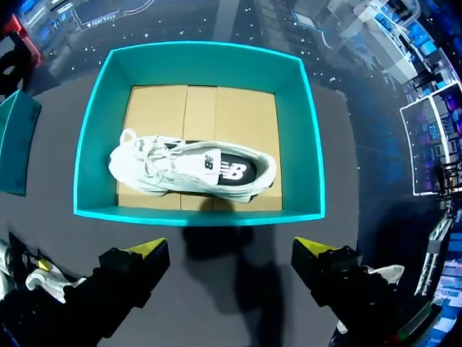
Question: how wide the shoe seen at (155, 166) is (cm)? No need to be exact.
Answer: 7 centimetres.

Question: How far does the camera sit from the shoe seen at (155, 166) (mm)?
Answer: 239 millimetres.

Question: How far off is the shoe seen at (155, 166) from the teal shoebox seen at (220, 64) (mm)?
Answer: 231 millimetres.

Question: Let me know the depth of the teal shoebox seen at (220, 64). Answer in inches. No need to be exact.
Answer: 11 inches.

